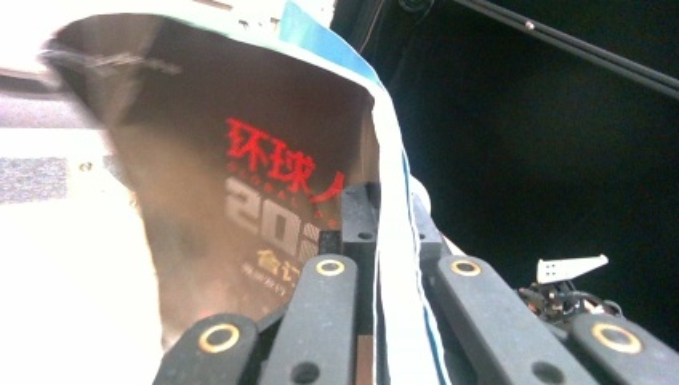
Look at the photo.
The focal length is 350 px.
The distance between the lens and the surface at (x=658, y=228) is 104 centimeters.
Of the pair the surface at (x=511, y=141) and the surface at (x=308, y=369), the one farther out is the surface at (x=511, y=141).
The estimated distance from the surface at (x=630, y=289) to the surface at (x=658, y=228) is 22 centimeters.
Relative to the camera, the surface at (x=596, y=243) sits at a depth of 115 centimeters.
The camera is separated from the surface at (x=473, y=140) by 142 centimeters.
